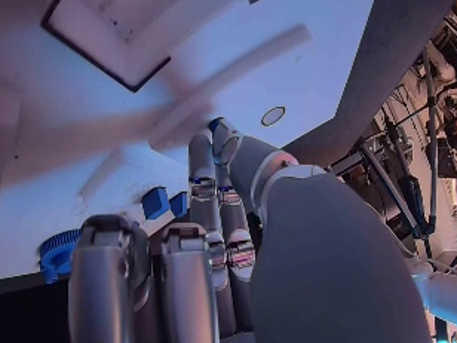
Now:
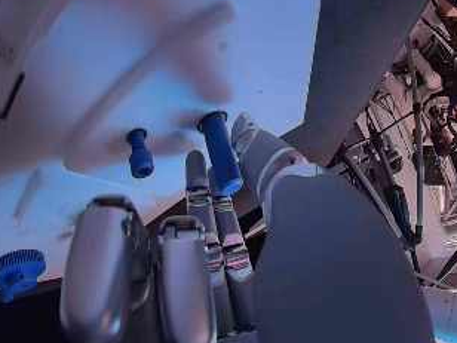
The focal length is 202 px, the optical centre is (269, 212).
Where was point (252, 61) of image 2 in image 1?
[311, 68]
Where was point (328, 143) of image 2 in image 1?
[349, 135]
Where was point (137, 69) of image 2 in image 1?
[234, 69]
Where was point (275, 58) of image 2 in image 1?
[326, 66]
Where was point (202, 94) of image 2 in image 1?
[272, 92]
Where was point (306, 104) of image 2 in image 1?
[340, 101]
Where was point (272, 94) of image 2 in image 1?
[317, 93]
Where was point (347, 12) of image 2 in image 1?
[382, 30]
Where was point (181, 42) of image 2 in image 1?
[270, 52]
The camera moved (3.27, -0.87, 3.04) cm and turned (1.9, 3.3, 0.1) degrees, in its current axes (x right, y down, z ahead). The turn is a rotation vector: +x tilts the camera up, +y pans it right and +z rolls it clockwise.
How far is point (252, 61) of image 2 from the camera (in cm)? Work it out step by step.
In image 1: (311, 68)
Lens distortion: too large to triangulate
Depth ≈ 10.7 cm
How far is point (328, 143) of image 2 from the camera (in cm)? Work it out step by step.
In image 1: (349, 135)
Lens distortion: too large to triangulate
Depth ≈ 38.8 cm
